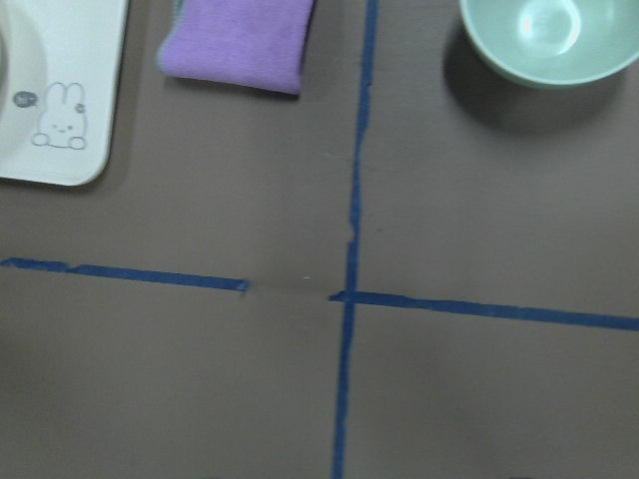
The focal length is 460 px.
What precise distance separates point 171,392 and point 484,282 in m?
0.292

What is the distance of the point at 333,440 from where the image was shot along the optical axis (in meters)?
0.383

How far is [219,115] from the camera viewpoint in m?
0.420

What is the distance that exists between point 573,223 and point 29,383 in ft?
1.657

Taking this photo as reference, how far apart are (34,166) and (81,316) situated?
0.147 metres

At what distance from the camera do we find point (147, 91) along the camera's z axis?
1.405 feet

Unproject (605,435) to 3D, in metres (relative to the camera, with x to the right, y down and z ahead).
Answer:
(0.219, 0.152, 0.354)

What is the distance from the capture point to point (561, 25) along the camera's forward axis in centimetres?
35.4

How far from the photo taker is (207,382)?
41.5 centimetres

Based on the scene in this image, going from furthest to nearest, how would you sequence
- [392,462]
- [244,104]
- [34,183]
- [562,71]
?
[34,183] > [244,104] > [392,462] > [562,71]

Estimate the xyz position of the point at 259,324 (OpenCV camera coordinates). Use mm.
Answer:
(-54, 77, 407)

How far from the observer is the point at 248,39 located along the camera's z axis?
38.2 cm

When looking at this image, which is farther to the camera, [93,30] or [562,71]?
[93,30]

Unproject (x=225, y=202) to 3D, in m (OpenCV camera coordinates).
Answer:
(-0.086, -0.032, 0.417)

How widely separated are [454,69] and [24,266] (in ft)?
1.435

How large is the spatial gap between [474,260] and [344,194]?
0.391 feet

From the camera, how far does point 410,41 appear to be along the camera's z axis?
0.385 meters

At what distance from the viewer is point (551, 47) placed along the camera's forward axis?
354 millimetres

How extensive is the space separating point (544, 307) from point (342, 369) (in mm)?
168

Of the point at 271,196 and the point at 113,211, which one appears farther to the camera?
the point at 113,211

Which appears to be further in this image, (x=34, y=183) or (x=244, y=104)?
(x=34, y=183)

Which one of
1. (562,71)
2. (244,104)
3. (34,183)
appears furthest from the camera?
(34,183)

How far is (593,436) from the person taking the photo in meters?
0.356
